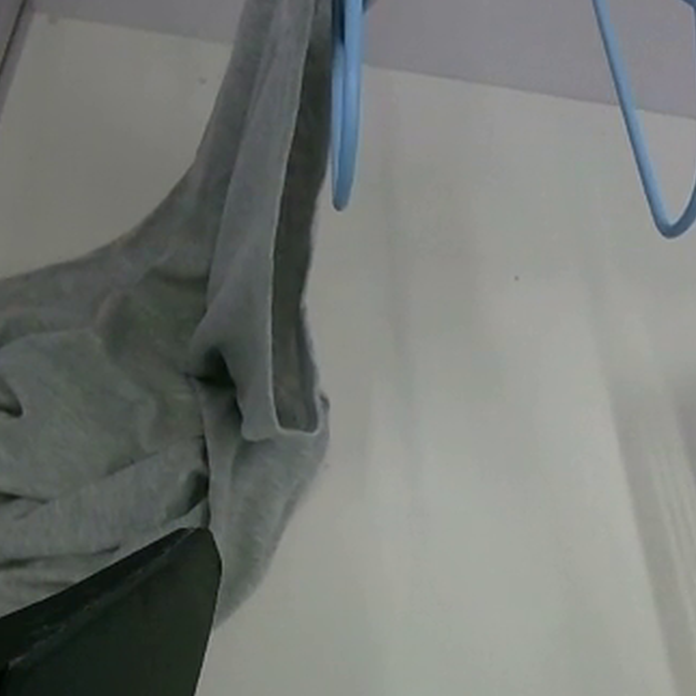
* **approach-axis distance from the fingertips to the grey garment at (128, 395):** 8.7 inches
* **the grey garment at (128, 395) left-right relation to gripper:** left
